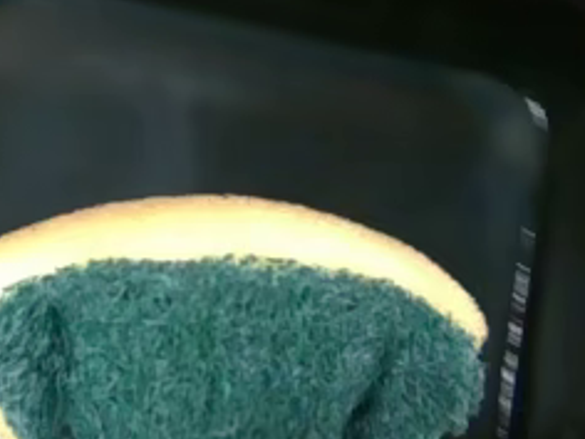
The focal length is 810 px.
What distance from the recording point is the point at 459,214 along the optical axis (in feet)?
0.73

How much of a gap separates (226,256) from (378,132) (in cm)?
15.3

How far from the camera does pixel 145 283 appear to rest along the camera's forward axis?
75 millimetres

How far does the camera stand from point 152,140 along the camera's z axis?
21.4cm

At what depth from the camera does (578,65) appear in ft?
0.69

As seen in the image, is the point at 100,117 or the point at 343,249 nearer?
the point at 343,249

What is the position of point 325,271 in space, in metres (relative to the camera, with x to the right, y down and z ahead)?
(0.003, 0.005, 0.077)

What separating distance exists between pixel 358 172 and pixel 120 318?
15.1cm

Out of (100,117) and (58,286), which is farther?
(100,117)

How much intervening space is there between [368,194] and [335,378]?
0.473ft

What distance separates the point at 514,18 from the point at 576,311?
0.07 m

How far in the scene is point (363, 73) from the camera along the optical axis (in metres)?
0.23

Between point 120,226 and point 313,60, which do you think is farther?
point 313,60

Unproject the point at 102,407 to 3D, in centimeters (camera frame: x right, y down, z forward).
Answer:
(-1.8, 1.8, 7.4)

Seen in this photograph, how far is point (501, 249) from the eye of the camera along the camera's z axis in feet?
0.73

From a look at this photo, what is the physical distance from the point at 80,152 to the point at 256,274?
146 millimetres

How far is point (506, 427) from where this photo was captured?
210 millimetres

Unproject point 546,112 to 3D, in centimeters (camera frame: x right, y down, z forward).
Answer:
(6.8, -2.9, 22.8)

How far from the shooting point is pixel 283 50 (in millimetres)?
224

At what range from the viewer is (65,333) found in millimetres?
76
